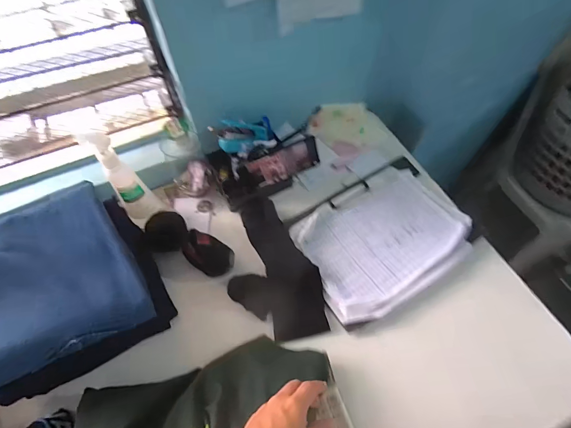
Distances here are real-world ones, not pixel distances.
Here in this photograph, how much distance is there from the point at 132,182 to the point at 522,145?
1071 millimetres

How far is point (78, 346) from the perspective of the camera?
1.419 ft

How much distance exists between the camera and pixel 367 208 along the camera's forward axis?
25.90 inches

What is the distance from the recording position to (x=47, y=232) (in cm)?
46.6

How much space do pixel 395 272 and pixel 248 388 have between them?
1.041ft

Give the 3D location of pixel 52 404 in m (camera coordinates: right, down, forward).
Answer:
(-0.351, 0.288, 0.483)

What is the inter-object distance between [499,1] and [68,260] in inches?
34.74

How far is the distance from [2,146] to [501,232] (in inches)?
54.28

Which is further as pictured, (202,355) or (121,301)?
(202,355)

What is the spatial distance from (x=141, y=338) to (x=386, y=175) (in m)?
0.559

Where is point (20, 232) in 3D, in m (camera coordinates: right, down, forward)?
(-0.383, 0.027, 0.462)

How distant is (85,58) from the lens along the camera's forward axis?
601 mm

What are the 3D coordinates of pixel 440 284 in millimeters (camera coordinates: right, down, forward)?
(277, 126, 572)

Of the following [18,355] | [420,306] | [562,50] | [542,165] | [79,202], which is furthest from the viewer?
[542,165]

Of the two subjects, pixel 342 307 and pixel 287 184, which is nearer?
pixel 342 307

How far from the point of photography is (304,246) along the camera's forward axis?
23.97 inches

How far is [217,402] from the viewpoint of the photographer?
45.6 centimetres

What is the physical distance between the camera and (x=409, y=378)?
1.661 feet

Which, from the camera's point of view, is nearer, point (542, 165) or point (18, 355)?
point (18, 355)

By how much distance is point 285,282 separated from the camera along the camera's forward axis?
585 millimetres

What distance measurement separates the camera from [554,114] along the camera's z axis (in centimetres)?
86.4

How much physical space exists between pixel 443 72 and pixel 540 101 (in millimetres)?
352

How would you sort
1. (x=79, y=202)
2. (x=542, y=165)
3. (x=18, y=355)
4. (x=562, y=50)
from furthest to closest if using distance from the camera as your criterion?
(x=542, y=165) > (x=562, y=50) > (x=79, y=202) > (x=18, y=355)
